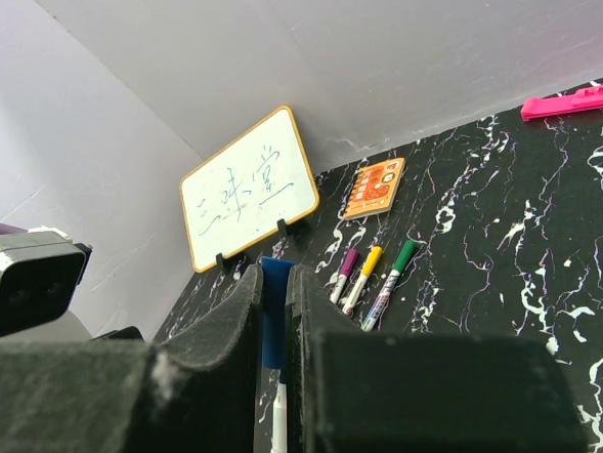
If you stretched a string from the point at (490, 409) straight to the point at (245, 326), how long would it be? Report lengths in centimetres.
6.2
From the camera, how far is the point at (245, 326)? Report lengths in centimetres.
8.6
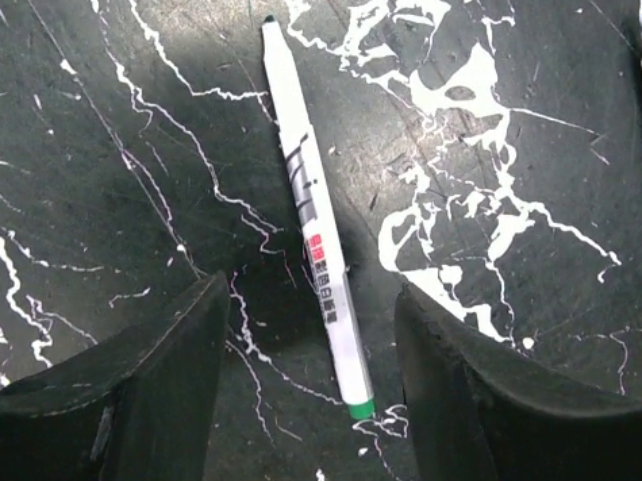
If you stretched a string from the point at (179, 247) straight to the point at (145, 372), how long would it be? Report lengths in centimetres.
8.1
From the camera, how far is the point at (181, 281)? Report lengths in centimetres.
16.3
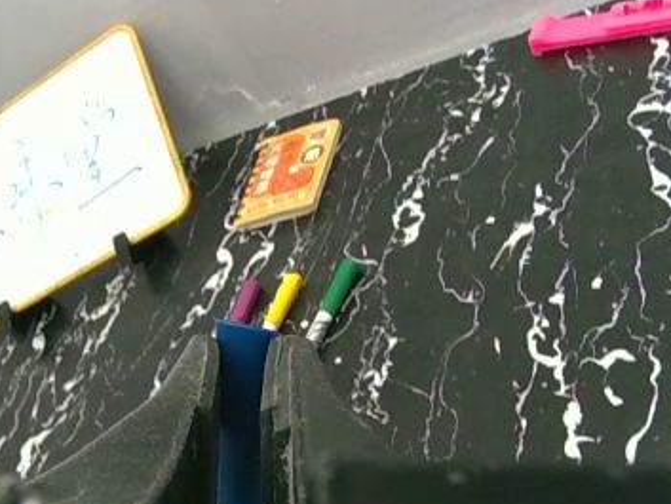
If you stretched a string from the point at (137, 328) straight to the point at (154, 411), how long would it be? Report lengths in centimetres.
52.7
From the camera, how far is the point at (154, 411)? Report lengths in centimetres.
9.8
